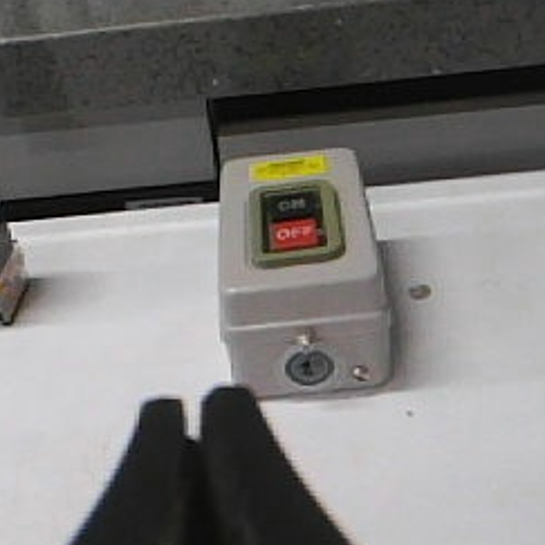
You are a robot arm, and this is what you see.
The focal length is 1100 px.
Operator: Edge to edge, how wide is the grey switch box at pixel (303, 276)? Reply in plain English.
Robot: Edge to edge, the grey switch box at pixel (303, 276) spans 0.058 m.
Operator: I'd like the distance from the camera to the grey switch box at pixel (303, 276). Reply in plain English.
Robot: In this image, the depth of the grey switch box at pixel (303, 276) is roughly 0.374 m.
